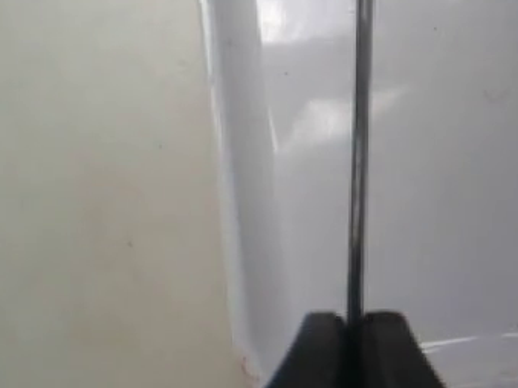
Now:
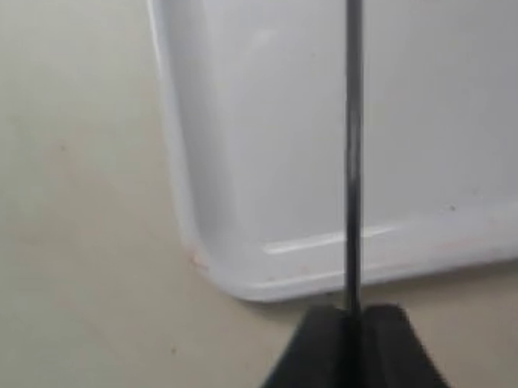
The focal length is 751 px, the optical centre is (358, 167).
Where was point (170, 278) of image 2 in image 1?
[221, 385]
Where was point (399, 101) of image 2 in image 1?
[463, 205]
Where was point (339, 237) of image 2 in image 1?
hidden
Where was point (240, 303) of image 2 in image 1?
out of view
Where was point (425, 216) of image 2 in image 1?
[490, 333]
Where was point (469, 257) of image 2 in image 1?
out of view
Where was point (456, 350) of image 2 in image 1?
out of view
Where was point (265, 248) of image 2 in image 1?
hidden
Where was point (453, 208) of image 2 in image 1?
out of view
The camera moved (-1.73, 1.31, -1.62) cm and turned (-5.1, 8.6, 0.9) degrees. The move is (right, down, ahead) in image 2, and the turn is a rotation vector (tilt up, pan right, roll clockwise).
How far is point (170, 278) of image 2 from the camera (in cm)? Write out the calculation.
Same point in image 1: (221, 385)
Lens distortion: small
With the camera's turn undone = (221, 385) rotated by (5.1, -8.6, -0.9) degrees = (108, 324)
Disparity in x = 108 - 170 = -62 px
Pixels from centre = 108 - 358 = -250 px
Depth = (focal length * move right - pixels from centre * move ahead) / disparity = (751 * (-1.73) - (-250) * (-1.62)) / (-62) = (-1299.23 - 405) / (-62) = -1704.23 / (-62) = 27.5 cm
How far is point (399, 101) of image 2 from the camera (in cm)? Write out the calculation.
Same point in image 1: (463, 205)
Lens distortion: small
With the camera's turn undone = (463, 205) rotated by (5.1, -8.6, -0.9) degrees = (350, 137)
Disparity in x = 350 - 399 = -49 px
Pixels from centre = 350 - 358 = -8 px
Depth = (focal length * move right - pixels from centre * move ahead) / disparity = (751 * (-1.73) - (-8) * (-1.62)) / (-49) = (-1299.23 - 12.96) / (-49) = -1312.19 / (-49) = 26.8 cm
